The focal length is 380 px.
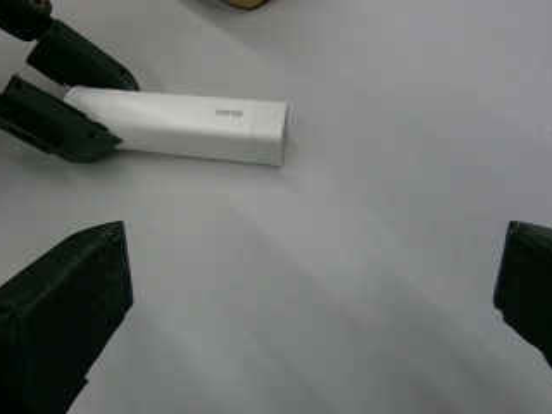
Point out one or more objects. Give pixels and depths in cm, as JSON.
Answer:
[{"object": "white tube", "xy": [188, 128], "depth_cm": 14.7}]

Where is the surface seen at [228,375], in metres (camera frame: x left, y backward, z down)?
(0.015, -0.119, 0.053)

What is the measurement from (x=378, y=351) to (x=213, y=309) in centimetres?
5.6

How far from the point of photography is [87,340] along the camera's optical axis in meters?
0.07

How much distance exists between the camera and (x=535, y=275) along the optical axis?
76 millimetres

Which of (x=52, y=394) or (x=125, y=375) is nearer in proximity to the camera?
(x=52, y=394)

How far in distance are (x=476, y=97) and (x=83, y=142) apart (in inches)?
6.55

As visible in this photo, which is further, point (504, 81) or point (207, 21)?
point (207, 21)

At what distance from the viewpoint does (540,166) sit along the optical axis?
0.487 ft

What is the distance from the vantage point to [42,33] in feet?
0.48

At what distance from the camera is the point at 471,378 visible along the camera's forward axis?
4.51 inches

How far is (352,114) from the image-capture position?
0.544ft

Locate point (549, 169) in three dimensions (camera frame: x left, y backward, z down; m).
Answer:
(-0.109, -0.148, -0.015)

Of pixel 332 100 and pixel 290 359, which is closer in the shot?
pixel 290 359

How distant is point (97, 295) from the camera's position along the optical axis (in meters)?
0.07

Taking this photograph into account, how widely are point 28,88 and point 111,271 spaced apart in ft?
0.29

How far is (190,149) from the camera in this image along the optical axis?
0.15 meters

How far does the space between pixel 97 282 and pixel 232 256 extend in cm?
6.6
